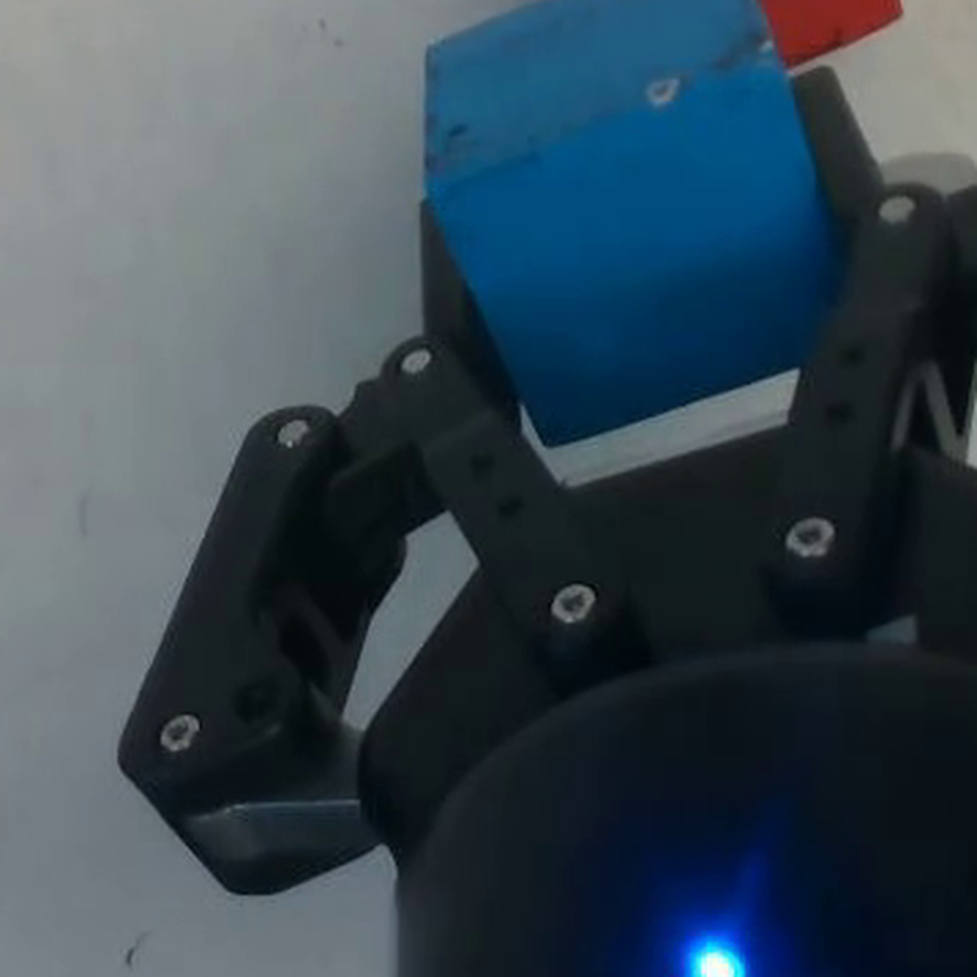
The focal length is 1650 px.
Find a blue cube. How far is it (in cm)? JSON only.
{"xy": [637, 227], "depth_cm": 20.0}
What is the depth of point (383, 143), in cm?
36.4
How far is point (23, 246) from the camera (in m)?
0.381
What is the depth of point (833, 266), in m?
0.201
